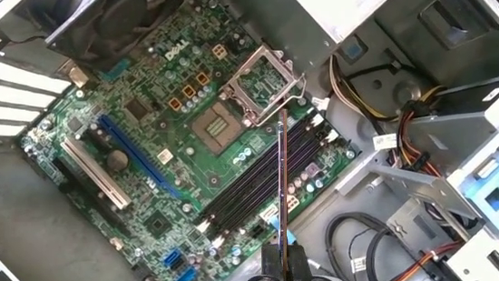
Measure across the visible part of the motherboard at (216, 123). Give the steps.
Actual size ~ 25.0 cm
Edges: (97, 227), (288, 61)
Size in the image = sqrt((288 - 97)**2 + (227 - 61)**2) = 253 px
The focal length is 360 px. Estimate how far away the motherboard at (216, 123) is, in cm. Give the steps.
Depth = focal length * actual size / size in the image = 360 * 25.0 / 253 = 35.6 cm
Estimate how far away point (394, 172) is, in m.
0.294
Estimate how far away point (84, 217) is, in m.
0.362
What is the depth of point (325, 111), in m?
0.358
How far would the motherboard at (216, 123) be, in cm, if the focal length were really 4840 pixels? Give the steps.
Depth = focal length * actual size / size in the image = 4840 * 25.0 / 253 = 478.3 cm
